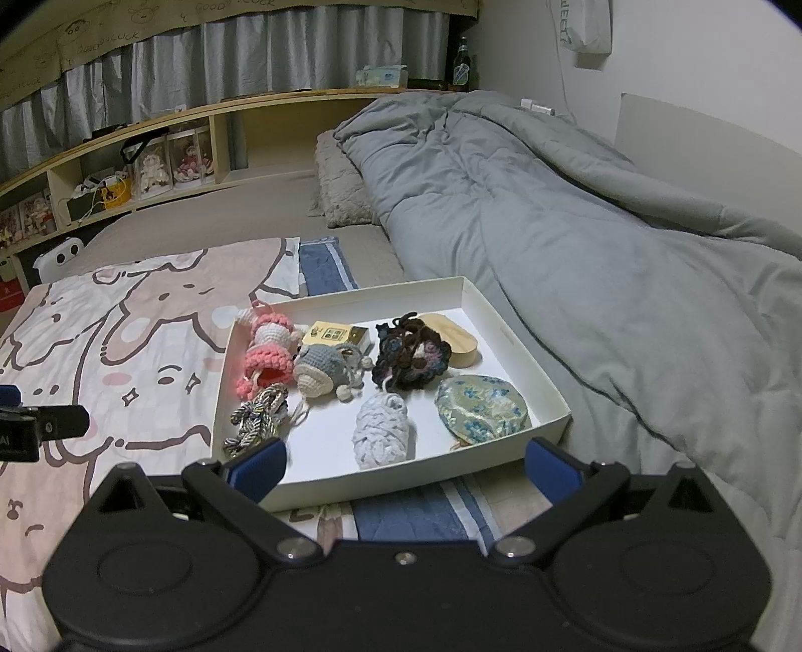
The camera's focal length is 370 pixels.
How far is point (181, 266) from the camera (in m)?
0.634
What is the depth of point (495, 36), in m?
1.037
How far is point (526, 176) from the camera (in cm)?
64.4
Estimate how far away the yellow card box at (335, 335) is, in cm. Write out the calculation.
Real span ≈ 7.8 cm
Edges: (307, 331), (370, 340)
Span in the image = √((370 − 307)² + (340 − 331)²) = 64 px
Distance from the camera = focal length × real span / span in the image = 370 × 7.8 / 64 = 45.1 cm
